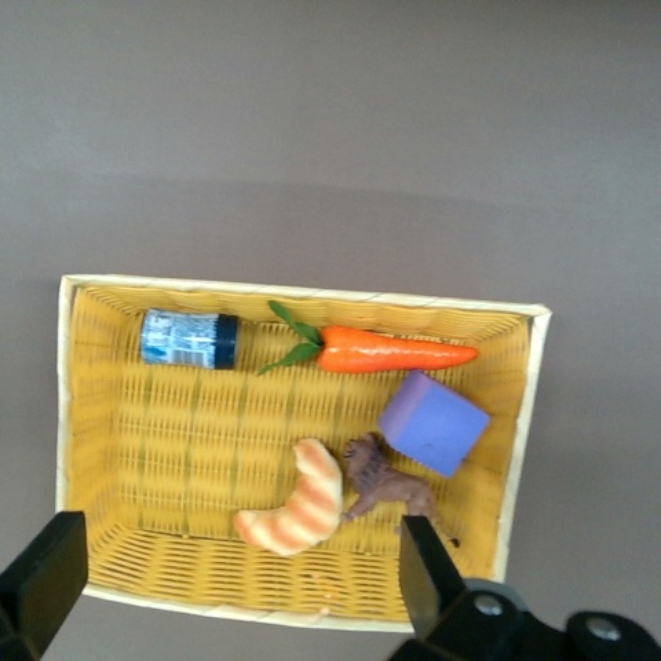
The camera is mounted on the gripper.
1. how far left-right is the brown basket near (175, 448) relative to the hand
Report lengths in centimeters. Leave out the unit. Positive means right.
-8.9
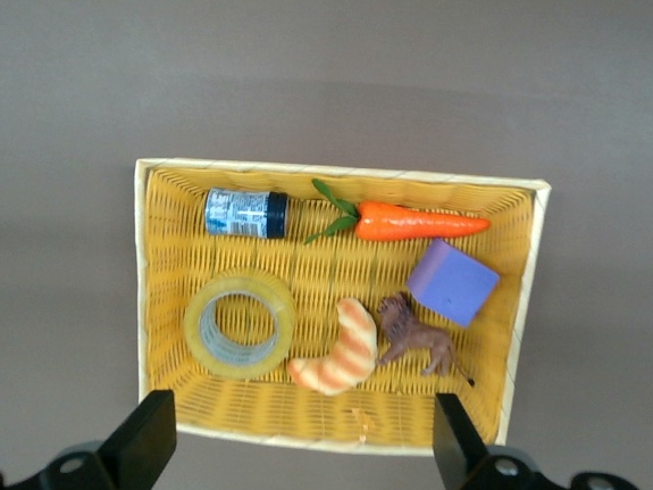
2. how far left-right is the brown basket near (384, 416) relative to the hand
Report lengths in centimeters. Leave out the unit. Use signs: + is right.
+6.5
